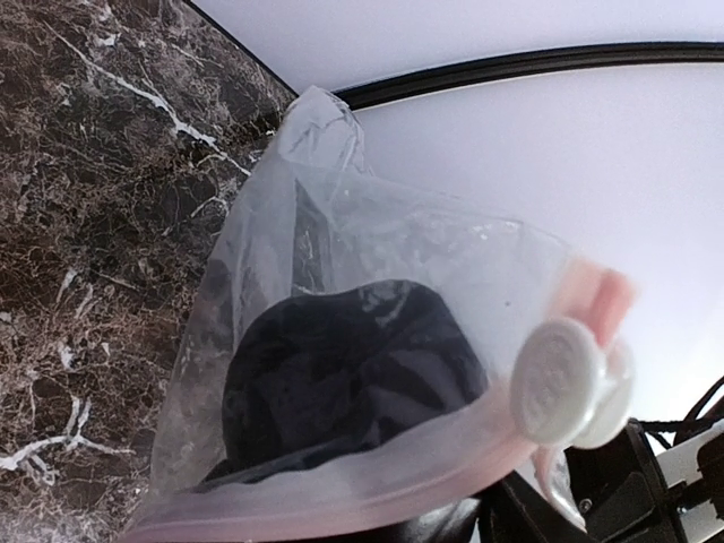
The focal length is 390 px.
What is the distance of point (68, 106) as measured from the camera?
186mm

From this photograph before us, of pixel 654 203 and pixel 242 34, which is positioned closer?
pixel 242 34

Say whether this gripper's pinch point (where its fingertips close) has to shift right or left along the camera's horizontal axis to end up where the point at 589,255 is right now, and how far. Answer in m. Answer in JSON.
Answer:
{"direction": "right", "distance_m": 0.348}

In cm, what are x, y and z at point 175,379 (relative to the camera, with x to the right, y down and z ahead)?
(-12.7, 7.6, 25.3)

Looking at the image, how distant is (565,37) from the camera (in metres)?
0.466

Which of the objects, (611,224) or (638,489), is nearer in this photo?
(638,489)

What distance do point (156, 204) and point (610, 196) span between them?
58.7cm

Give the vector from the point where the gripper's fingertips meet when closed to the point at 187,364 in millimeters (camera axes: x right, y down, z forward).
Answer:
(-125, 14, 172)

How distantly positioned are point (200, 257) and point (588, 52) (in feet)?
2.096

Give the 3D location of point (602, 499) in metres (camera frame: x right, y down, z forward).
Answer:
(0.096, 0.087, 0.110)

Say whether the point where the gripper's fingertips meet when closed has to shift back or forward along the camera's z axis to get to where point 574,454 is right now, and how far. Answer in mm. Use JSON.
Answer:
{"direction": "forward", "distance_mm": 61}

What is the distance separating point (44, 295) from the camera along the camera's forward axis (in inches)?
6.56

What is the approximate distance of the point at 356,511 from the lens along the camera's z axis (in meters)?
0.068

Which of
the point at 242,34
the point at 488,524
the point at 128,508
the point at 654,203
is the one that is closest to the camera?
the point at 488,524

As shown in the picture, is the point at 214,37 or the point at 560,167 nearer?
the point at 214,37

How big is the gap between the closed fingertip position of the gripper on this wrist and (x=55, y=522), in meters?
0.188

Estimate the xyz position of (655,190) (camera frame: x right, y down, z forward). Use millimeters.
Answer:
(470, -128, 465)

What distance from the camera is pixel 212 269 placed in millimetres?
315

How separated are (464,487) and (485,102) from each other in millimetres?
613

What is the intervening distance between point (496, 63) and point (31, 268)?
2.096 feet

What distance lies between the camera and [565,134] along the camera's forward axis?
0.516 m

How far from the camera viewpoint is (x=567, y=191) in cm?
51.4

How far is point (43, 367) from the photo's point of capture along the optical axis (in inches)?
6.26

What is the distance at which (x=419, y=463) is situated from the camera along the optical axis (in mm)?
72

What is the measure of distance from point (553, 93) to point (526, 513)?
25.15 inches

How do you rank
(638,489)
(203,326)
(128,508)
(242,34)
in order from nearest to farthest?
(638,489) < (128,508) < (203,326) < (242,34)

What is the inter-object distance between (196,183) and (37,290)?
0.174 metres
